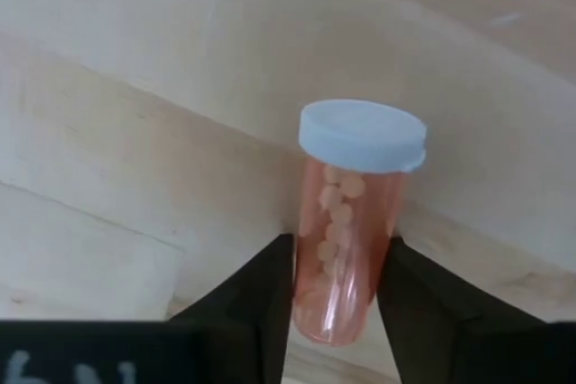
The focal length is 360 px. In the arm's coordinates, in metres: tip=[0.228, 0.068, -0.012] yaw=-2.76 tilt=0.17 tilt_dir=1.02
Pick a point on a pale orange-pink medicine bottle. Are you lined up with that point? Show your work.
Pale orange-pink medicine bottle: pixel (361, 138)
Going straight down, the gripper lands at: (333, 249)
Gap right in the image ~ 0.004 m
Gap up in the image ~ 0.043 m
Image right, in the arm's axes = (cos(yaw), sin(yaw)) = (cos(-2.76), sin(-2.76)) = (-0.928, -0.372)
Image up, in the arm's axes = (-sin(yaw), cos(yaw)) = (0.372, -0.928)
Move = gap right * image right + gap up * image up = 0.004 * (-0.928, -0.372) + 0.043 * (0.372, -0.928) = (0.012, -0.041) m
Goal = tip + move = (0.228, 0.068) + (0.012, -0.041) = (0.240, 0.027) m
Distance to move = sqrt(0.012**2 + (-0.041)**2) = 0.043 m
Lined up (within 0.02 m)? 0.043 >= 0.02, so no
